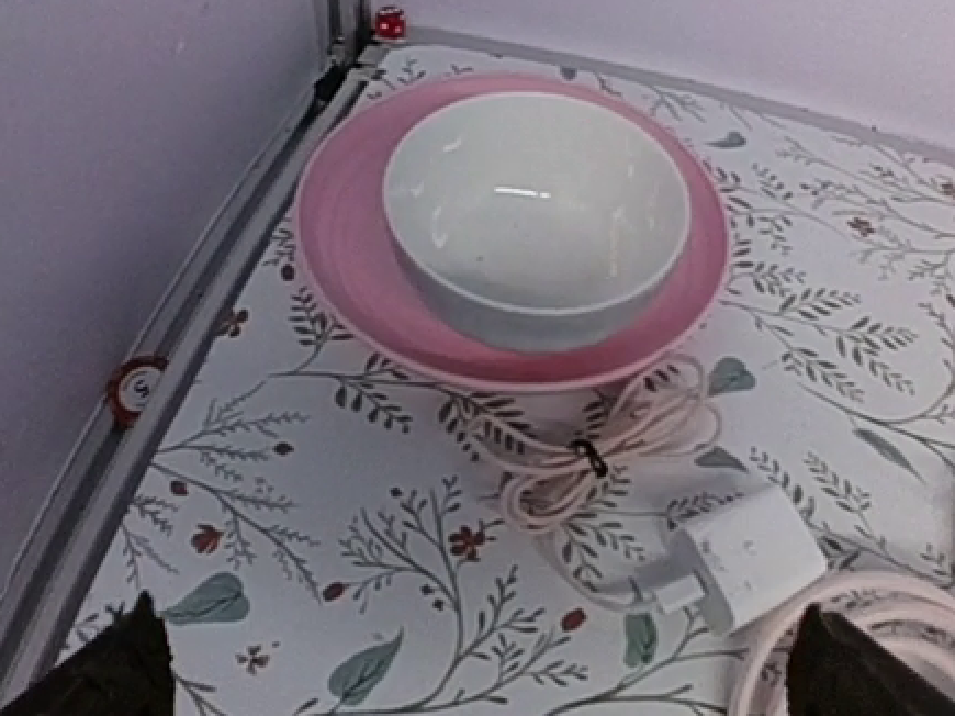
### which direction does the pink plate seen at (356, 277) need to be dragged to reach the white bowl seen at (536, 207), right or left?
right

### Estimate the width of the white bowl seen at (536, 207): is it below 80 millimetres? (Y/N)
N

